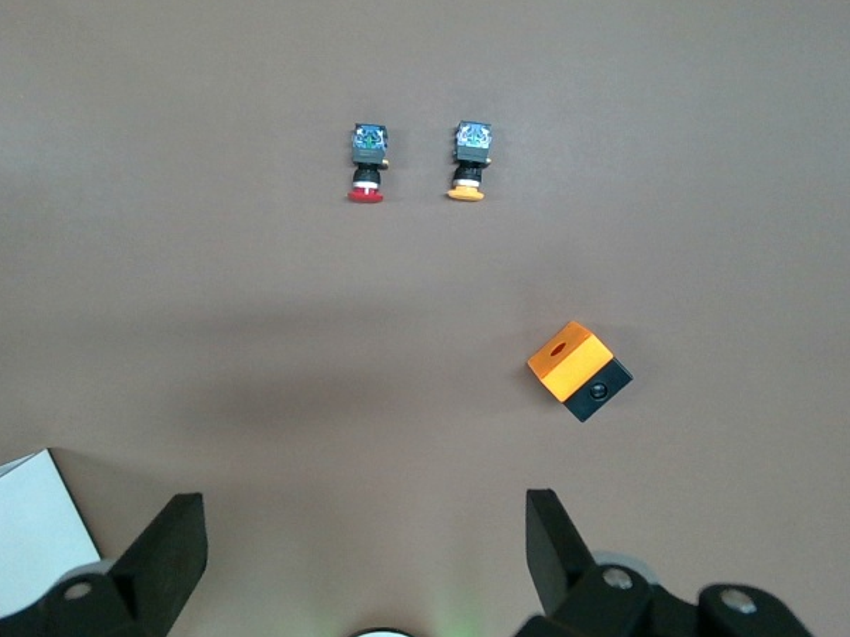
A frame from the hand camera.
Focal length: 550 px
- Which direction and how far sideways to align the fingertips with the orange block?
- right 188 mm
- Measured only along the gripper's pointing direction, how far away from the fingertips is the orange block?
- 387 mm
